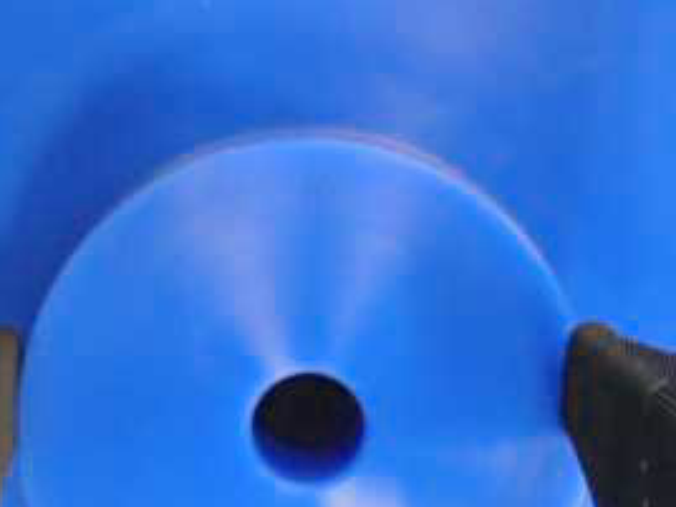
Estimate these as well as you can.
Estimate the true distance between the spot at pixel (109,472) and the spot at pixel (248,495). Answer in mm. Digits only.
14

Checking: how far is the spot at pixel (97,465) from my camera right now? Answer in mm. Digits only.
158

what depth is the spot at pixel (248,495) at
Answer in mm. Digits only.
159

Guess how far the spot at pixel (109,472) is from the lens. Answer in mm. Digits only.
159

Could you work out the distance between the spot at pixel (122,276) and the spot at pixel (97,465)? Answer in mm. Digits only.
19

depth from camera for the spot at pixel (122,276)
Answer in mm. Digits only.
156

